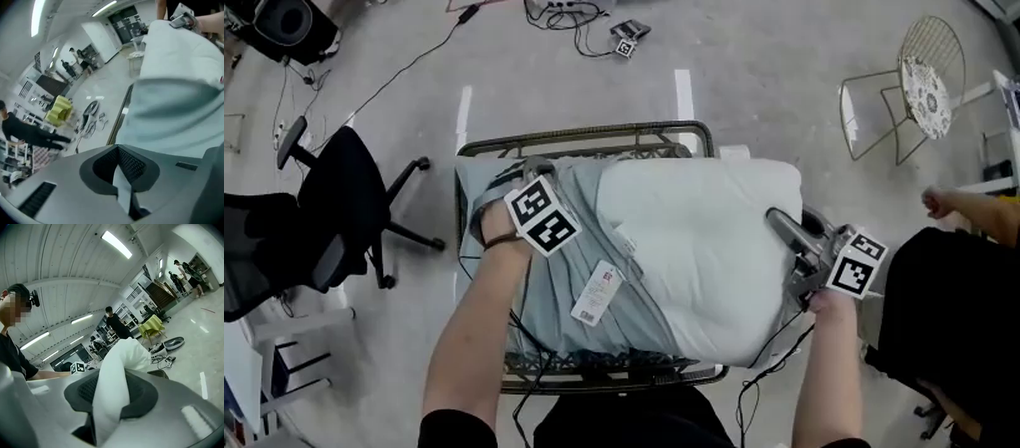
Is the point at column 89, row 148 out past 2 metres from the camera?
No.
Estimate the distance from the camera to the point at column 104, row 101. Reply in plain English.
Its depth is about 1.50 metres.
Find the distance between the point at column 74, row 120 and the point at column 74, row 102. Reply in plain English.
roughly 1.00 metres
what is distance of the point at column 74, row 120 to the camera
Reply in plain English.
Roughly 1.77 metres.
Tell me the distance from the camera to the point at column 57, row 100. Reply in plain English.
The depth is 1.23 metres.
